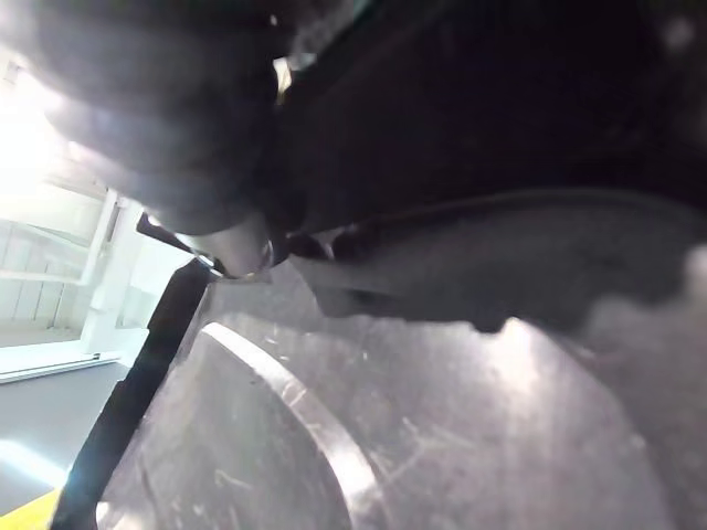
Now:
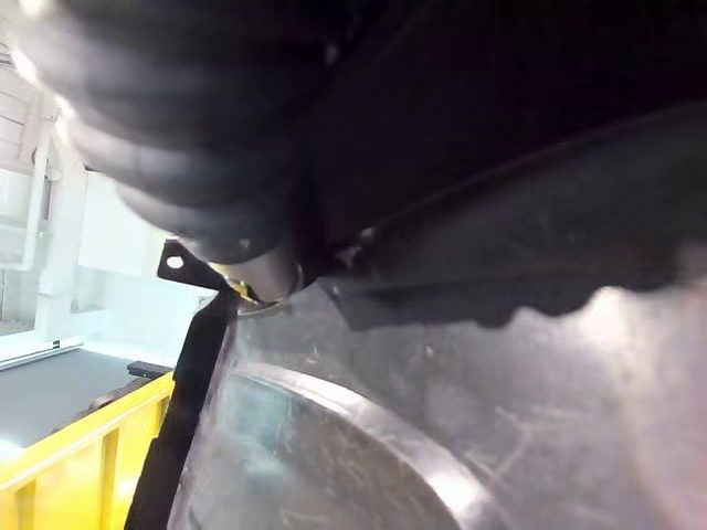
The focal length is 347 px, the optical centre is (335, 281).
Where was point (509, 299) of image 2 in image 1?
moved
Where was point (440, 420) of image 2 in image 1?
moved
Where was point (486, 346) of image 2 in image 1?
moved
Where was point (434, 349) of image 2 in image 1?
moved
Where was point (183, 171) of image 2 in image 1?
moved
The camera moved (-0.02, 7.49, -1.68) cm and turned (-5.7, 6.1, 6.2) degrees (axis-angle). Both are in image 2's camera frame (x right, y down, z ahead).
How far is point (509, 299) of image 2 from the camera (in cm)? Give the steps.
In image 1: it moved, so can't triangulate
Estimated depth: about 8.0 cm
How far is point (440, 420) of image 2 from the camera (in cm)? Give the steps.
In image 1: it moved, so can't triangulate
Estimated depth: about 8.4 cm
